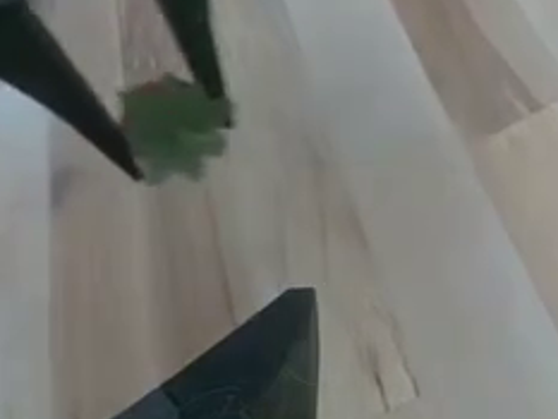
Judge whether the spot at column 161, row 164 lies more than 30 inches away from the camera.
No
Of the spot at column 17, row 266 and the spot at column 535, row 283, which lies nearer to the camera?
The spot at column 535, row 283
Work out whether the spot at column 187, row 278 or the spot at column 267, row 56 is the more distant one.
The spot at column 267, row 56
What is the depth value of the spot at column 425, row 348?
~9.3 inches
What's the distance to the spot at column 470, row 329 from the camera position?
~9.2 inches
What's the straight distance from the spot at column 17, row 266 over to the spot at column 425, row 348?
~7.6 inches
